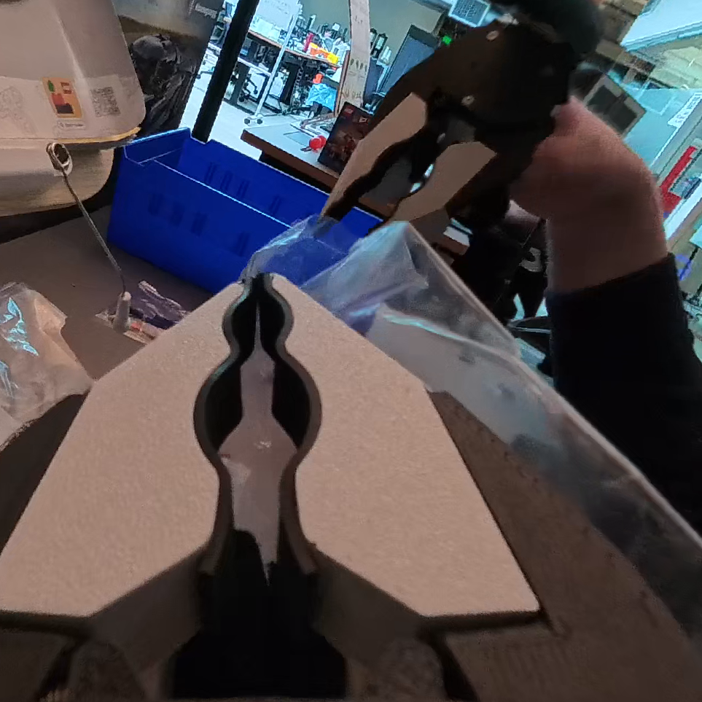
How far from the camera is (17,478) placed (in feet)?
0.242

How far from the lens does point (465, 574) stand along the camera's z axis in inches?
2.79

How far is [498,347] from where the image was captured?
164 millimetres

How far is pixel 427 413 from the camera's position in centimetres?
9.4

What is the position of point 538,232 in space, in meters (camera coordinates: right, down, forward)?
(0.591, -0.392, 2.034)

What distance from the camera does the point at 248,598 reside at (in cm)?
30.2

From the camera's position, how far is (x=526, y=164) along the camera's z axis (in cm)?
33.6

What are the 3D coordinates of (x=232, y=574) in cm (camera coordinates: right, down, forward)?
(-6.6, 12.0, 31.3)

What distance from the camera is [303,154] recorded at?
182.4cm

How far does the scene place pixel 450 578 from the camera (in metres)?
0.070

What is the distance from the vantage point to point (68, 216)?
0.571 meters
